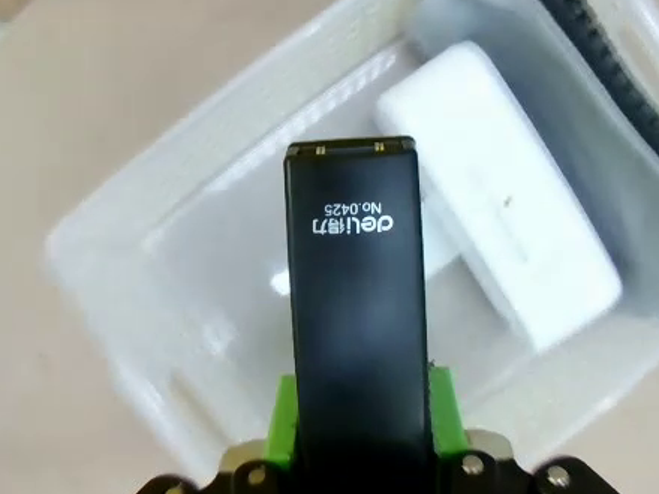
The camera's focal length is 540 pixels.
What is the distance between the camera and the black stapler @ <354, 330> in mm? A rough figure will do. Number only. 112
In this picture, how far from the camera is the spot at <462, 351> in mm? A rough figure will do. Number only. 297
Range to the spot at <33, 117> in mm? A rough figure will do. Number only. 302
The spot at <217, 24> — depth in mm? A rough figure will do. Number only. 297
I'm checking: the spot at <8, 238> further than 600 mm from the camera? No
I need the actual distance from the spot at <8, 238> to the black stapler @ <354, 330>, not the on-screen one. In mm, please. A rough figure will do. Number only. 286
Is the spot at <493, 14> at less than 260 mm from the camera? Yes
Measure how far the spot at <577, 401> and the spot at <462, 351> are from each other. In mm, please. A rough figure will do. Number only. 84
